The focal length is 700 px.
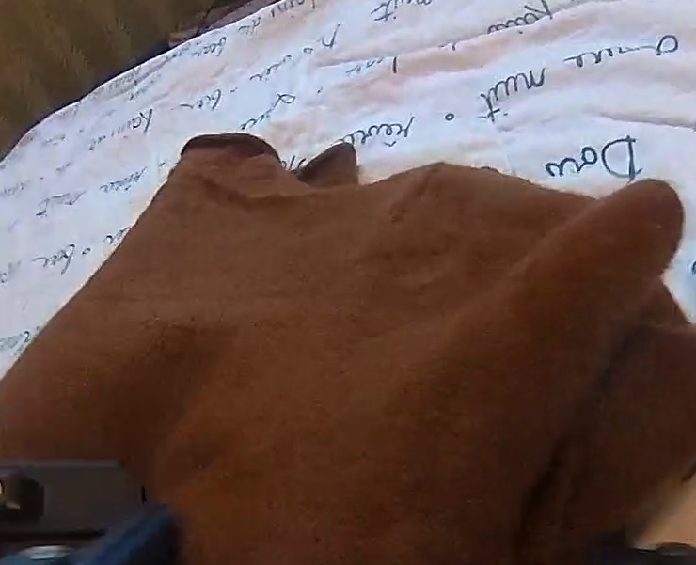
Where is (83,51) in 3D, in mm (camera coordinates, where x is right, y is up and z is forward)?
(-412, 368, 1005)

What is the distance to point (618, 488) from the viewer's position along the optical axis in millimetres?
117

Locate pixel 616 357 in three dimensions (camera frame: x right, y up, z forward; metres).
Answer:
(0.052, -0.014, 0.130)

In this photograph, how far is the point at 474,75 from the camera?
1.070 feet

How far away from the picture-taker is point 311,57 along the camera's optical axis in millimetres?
437

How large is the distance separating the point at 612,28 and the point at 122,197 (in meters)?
0.322

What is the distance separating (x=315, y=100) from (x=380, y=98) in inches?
1.93

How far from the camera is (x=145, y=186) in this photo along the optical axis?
1.474 feet

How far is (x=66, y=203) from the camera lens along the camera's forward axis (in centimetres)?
50.0

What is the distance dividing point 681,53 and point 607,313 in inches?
7.13

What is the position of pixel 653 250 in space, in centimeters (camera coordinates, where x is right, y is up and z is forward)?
(5.9, 0.7, 12.8)

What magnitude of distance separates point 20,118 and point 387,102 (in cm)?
85.9

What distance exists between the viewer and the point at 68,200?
1.653 feet

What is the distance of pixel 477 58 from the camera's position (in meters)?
0.336

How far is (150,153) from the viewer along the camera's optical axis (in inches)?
19.01

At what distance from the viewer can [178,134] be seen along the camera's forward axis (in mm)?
478
